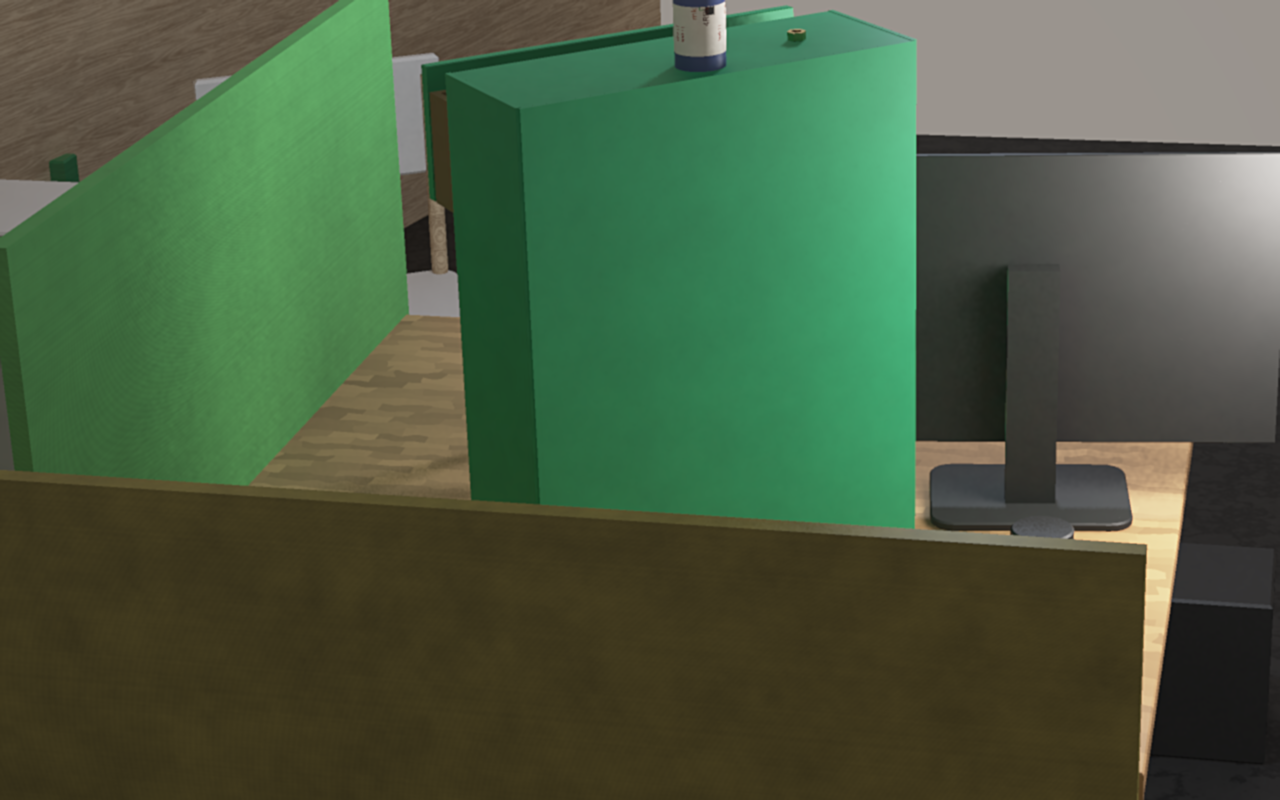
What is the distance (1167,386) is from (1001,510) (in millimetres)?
225

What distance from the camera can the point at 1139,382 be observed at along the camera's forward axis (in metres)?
3.039

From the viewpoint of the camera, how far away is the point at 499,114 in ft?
8.314

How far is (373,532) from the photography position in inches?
89.77

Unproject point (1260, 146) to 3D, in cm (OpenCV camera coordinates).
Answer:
(157.6, -64.4, 707.5)

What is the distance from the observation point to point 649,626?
2252mm

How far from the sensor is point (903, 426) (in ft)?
9.256

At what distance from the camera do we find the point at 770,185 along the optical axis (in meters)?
2.654

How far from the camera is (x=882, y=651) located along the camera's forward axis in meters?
2.211

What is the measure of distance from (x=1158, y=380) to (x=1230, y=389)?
0.078 m

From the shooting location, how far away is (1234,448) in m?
5.229

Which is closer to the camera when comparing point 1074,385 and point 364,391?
point 1074,385

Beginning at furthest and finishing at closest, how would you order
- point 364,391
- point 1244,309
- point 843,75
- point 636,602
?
point 364,391 > point 1244,309 > point 843,75 > point 636,602

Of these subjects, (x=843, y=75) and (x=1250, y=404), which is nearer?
(x=843, y=75)

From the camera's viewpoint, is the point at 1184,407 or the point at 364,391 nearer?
the point at 1184,407

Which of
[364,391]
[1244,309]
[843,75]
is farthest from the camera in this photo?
[364,391]

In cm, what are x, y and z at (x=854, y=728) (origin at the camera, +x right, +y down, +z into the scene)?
(17.3, 26.4, 224.2)

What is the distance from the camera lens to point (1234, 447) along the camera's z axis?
5.234 meters

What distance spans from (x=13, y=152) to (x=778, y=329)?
297.4cm

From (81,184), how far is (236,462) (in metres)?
0.508

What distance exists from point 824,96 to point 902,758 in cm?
70.9

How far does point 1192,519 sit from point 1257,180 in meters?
2.062

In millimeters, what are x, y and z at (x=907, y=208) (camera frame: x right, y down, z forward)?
(263, -188, 2740)
